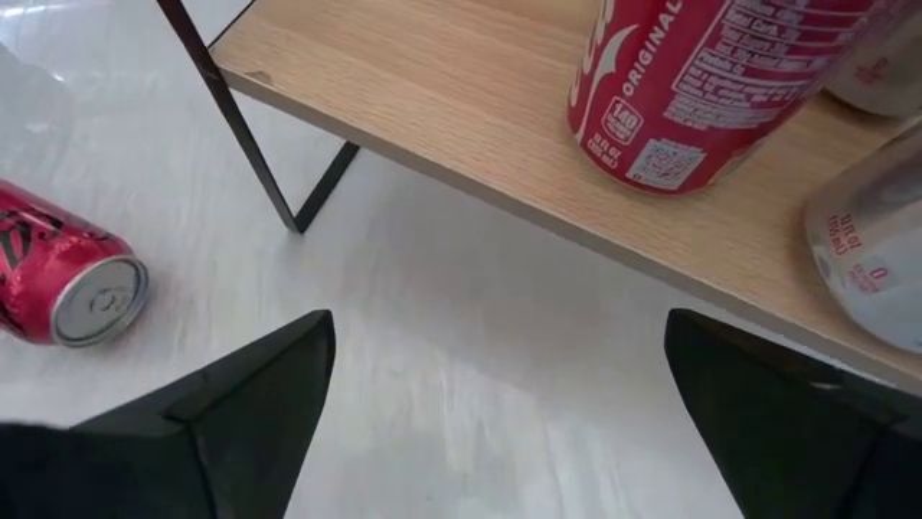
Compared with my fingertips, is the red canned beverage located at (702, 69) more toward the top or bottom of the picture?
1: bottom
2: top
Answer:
2: top
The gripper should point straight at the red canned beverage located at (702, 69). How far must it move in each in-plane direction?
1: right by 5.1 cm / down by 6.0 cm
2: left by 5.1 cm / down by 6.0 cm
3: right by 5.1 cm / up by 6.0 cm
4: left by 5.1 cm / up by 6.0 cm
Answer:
3: right by 5.1 cm / up by 6.0 cm
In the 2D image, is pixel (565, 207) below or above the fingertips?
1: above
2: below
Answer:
1: above
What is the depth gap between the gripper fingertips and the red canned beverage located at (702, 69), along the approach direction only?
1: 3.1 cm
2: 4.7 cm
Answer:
1: 3.1 cm
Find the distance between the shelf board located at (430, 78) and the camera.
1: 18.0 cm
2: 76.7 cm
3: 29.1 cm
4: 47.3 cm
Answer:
1: 18.0 cm
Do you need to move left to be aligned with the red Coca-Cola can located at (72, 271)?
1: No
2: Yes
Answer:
2: Yes
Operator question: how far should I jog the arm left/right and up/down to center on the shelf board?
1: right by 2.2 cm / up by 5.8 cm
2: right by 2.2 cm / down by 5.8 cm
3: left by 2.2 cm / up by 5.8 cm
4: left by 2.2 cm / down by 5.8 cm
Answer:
3: left by 2.2 cm / up by 5.8 cm
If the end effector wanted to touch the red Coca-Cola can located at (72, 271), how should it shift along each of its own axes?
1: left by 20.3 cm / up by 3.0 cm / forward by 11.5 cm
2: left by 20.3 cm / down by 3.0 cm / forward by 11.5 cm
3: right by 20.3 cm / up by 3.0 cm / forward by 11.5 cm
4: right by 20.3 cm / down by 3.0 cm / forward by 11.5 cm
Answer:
2: left by 20.3 cm / down by 3.0 cm / forward by 11.5 cm
